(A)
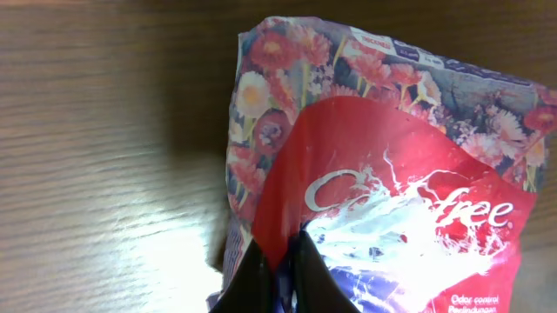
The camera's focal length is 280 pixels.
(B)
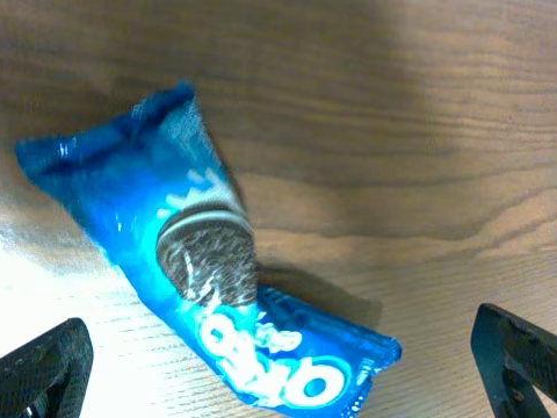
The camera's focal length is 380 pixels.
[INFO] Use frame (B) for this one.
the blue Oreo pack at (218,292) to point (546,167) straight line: 27.3 centimetres
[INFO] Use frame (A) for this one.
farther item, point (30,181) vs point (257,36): Point (30,181)
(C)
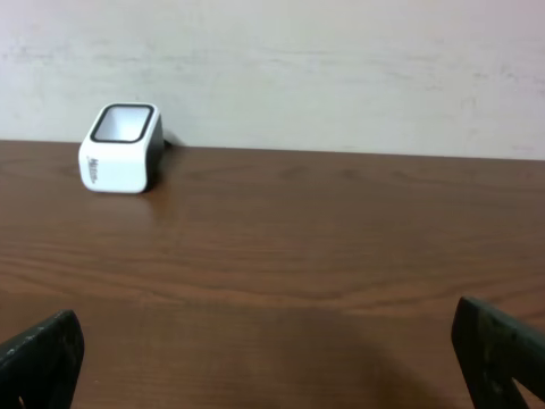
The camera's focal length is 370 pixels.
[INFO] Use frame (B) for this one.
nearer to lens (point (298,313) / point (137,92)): Point (137,92)
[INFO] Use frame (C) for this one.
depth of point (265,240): 40.2 centimetres
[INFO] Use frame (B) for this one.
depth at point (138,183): 12.2 centimetres
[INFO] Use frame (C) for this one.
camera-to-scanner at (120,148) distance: 45.6 centimetres
